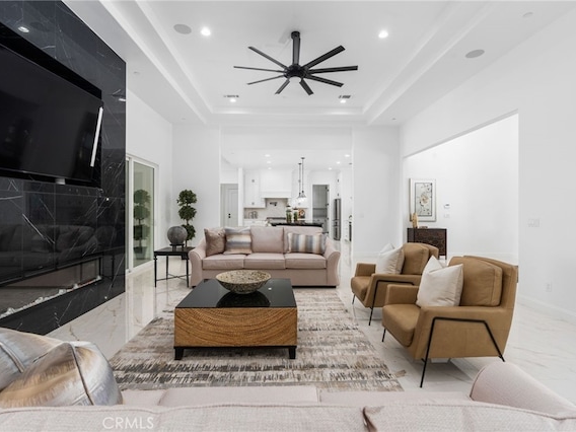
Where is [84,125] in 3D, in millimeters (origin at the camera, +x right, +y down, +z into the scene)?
(-2163, -965, 3196)

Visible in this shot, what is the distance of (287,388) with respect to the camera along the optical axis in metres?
1.24

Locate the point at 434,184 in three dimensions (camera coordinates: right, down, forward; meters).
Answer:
(3.71, -0.81, 7.77)

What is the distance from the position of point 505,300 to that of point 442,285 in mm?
377

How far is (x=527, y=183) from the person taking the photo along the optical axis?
12.3 feet

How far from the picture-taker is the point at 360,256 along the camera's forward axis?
7.52m

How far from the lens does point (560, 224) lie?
11.0 feet

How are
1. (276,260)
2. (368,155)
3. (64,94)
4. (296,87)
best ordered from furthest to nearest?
(368,155) → (296,87) → (276,260) → (64,94)

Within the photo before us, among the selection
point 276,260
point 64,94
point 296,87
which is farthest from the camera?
point 296,87

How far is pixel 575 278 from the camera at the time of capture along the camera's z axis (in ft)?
10.4

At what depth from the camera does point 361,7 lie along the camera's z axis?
11.4ft

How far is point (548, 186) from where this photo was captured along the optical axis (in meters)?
3.50

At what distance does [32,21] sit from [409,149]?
21.8 ft

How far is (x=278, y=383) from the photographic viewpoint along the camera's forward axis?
2.07 metres

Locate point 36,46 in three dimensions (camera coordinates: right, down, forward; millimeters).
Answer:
(-2281, -1536, 2712)

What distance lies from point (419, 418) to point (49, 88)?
11.8 feet

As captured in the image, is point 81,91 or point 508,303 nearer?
point 508,303

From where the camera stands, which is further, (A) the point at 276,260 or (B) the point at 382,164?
(B) the point at 382,164

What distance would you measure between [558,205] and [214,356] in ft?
12.7

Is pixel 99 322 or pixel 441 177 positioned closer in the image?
pixel 99 322

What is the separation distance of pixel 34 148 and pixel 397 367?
3.55 meters

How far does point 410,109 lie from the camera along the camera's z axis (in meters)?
6.21

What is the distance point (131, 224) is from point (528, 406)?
5952 millimetres
